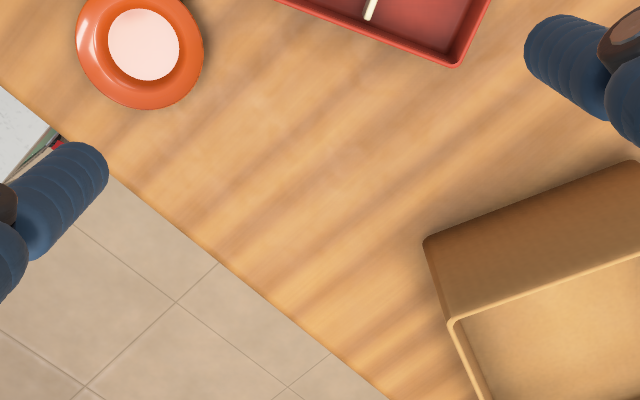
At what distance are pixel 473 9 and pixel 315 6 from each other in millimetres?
131

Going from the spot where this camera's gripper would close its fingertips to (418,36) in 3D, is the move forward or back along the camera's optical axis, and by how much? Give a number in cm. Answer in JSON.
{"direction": "forward", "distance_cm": 35.1}

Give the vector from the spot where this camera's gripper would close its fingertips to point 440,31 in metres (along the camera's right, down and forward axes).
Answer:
(0.099, -0.155, 0.349)

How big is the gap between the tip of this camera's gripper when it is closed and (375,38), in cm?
34.4

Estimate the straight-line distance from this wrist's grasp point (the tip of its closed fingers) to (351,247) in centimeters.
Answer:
44.9

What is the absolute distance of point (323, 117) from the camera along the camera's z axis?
0.554 meters

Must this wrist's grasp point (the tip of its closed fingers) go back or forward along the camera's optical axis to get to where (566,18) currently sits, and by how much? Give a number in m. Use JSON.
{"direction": "back", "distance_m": 0.034}

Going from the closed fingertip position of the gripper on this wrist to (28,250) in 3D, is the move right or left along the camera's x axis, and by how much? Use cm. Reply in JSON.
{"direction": "left", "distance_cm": 6.8}

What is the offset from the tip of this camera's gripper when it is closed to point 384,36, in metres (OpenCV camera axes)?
(0.047, -0.142, 0.319)

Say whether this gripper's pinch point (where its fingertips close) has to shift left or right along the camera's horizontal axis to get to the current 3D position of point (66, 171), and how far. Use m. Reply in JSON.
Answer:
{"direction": "left", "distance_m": 0.066}

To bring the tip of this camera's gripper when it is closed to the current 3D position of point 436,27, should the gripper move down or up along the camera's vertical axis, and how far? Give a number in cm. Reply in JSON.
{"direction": "up", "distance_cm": 15.8}

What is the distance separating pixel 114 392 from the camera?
1.875 meters

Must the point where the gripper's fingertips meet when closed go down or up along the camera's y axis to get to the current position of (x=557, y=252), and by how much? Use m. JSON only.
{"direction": "down", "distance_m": 0.035}

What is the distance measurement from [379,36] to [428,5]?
62 millimetres

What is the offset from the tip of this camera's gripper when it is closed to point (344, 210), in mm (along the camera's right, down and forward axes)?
(19, 2, 428)

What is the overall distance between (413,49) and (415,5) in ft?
0.162

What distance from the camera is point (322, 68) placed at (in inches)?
21.05

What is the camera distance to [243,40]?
0.524 metres

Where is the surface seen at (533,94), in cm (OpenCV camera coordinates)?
(19.5, -9.7, 54.4)

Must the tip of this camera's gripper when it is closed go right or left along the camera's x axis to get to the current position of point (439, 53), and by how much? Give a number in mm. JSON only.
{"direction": "right", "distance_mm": 98}
